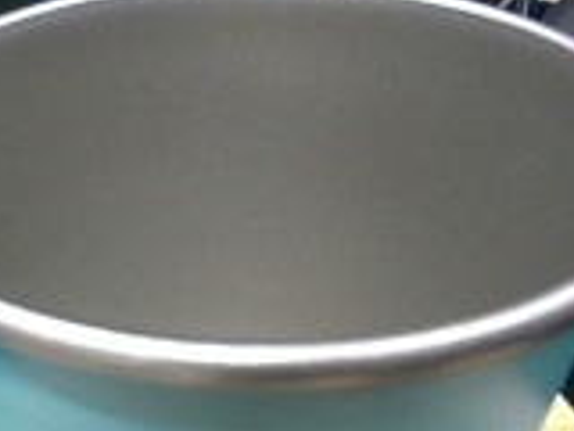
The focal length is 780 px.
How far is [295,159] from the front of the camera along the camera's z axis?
118 mm

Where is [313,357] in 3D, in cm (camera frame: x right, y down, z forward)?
(0.1, 0.9, 4.8)

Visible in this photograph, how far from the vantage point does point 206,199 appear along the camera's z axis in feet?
0.393

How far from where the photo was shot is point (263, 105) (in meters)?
0.117

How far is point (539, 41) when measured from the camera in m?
0.096

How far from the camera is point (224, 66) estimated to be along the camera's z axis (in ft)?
0.374

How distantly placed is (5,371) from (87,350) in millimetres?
11

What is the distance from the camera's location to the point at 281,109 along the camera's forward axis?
116 millimetres

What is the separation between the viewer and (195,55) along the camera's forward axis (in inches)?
4.42

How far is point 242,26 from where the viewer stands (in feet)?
0.369

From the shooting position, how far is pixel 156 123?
113 mm

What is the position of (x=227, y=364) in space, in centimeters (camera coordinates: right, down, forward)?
(-0.4, 0.9, 4.7)

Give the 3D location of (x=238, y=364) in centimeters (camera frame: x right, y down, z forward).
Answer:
(-0.3, 0.9, 4.7)
